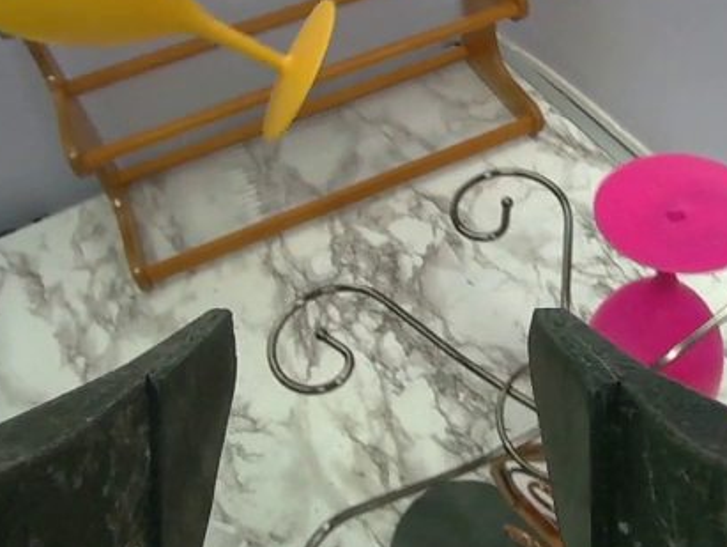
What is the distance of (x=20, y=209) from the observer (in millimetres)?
892

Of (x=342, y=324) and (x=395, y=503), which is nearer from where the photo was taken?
(x=395, y=503)

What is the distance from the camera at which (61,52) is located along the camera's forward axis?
2.403 feet

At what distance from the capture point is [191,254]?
2.493ft

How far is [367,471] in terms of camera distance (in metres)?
0.61

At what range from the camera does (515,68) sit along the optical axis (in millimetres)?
919

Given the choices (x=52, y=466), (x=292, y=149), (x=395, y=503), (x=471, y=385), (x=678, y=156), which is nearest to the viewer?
(x=52, y=466)

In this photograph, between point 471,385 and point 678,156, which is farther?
point 471,385

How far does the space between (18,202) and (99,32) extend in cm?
66.3

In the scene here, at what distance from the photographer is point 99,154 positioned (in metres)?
0.68

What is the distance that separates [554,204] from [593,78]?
0.19 meters

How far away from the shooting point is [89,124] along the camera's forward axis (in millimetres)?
761

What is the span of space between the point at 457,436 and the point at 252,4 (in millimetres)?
522

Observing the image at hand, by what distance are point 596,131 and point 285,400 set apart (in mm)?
484

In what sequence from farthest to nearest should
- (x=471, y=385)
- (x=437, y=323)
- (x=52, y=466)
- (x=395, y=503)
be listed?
(x=437, y=323) > (x=471, y=385) > (x=395, y=503) > (x=52, y=466)

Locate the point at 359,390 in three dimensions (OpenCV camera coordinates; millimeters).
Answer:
(-2, 108, 658)

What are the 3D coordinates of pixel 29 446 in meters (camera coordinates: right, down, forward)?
(-0.037, 0.019, 0.081)

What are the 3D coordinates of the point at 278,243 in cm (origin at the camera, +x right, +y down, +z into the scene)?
(-9.3, -3.4, 78.3)

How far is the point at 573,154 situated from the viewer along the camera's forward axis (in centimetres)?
79.8

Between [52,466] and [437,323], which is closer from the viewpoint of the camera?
[52,466]

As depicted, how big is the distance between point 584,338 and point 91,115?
77.8 cm

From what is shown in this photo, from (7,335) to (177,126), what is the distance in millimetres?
298

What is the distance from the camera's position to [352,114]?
2.932 ft
